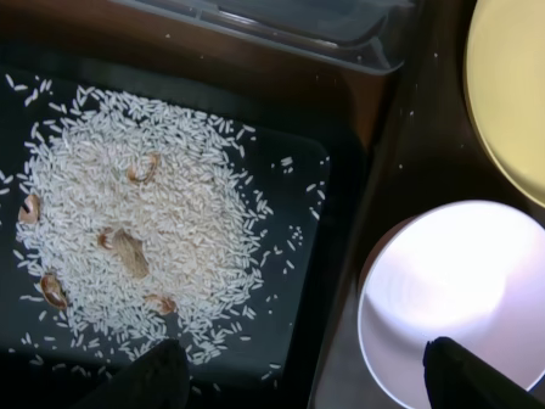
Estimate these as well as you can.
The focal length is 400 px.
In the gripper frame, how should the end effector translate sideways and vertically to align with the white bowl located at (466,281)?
right 4.1 inches, down 2.9 inches
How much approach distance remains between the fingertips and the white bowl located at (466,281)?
5.4 inches
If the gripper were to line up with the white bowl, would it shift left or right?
right
